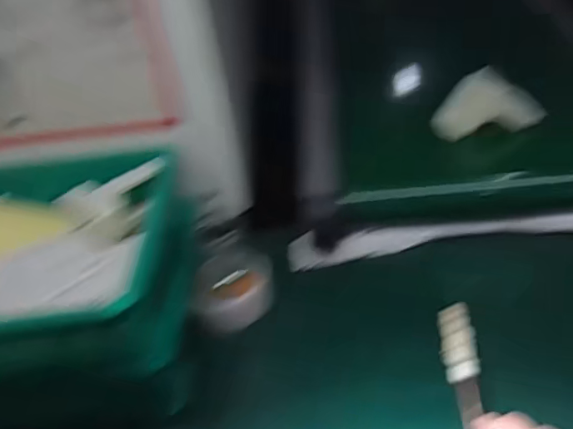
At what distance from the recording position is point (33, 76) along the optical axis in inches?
24.02

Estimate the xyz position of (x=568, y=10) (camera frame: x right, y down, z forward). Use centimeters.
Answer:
(60.0, -43.5, 101.6)

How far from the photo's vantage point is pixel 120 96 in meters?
0.730

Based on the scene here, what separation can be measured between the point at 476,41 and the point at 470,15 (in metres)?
0.060

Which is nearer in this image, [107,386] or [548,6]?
[107,386]

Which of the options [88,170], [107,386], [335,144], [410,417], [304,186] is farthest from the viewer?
[88,170]

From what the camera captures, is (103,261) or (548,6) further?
(548,6)

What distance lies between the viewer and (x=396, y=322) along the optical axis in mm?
538

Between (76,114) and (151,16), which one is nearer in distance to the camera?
(151,16)

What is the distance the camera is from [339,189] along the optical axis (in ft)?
2.002

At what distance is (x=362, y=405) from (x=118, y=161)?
1.608 feet

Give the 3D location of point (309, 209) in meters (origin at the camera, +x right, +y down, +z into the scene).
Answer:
(0.027, -0.005, 0.573)

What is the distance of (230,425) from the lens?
48.1 cm

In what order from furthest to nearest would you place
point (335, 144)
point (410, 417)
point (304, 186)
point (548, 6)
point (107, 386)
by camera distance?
point (548, 6) > point (335, 144) > point (304, 186) > point (410, 417) > point (107, 386)

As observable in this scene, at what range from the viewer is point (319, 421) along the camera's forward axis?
1.649 feet

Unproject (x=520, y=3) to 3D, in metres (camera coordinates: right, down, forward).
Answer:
(0.516, -0.467, 1.062)

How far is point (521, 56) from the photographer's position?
1.084m

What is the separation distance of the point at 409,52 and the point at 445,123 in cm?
56.1

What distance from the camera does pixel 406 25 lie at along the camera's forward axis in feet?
3.696

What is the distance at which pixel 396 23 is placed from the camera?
1.125m

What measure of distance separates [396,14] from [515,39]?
0.889ft

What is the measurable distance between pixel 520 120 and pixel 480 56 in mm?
577

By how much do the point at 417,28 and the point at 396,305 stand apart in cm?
80.7
